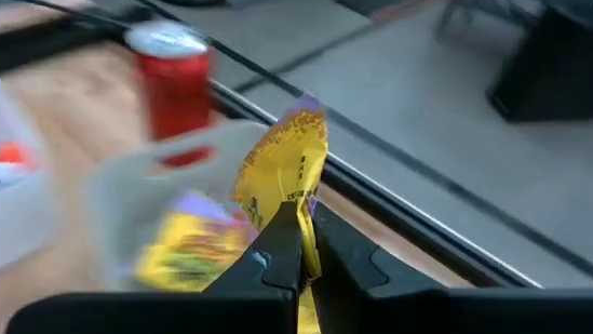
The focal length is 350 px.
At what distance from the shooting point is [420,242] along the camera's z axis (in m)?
0.31

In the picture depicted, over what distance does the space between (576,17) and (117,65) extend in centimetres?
204.0

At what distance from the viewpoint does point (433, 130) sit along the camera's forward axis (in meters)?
1.94

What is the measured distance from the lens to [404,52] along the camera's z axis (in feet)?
8.27

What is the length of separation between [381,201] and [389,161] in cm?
146.4

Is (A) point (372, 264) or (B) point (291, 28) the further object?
(B) point (291, 28)

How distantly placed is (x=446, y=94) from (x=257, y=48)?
48.29 inches

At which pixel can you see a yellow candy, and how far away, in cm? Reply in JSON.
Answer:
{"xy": [283, 174], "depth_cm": 12.1}

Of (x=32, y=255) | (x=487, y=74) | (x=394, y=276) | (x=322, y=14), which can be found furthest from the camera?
(x=322, y=14)

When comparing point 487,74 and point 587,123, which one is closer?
point 587,123

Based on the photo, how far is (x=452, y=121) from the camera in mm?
2023

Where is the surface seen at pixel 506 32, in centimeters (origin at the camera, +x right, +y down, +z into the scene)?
(173.5, -111.3, 299.0)

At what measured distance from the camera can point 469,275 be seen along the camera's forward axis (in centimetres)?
29.9

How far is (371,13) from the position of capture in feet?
9.57

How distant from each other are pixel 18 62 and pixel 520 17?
3.38 meters

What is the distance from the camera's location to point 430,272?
0.30 m

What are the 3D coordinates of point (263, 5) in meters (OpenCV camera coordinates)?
(-0.269, -1.278, 2.759)

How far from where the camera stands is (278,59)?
7.288 ft
